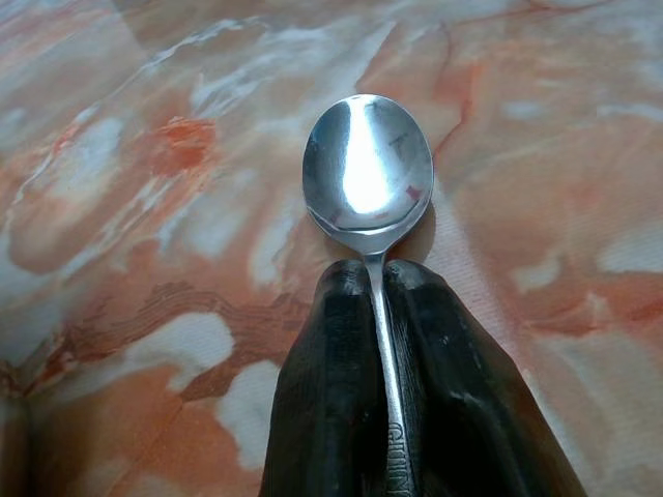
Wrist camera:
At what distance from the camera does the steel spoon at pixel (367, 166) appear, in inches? That's 5.1 in.
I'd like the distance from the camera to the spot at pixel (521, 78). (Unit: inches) Estimated at 6.4 in.
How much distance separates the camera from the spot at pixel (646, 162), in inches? 5.0 in.
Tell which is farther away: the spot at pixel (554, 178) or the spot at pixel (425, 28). That would be the spot at pixel (425, 28).
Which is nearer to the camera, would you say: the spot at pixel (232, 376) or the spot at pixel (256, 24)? It's the spot at pixel (232, 376).
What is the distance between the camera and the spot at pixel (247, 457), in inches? Looks like 4.2 in.
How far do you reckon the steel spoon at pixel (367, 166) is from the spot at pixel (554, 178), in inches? The distance is about 2.4 in.
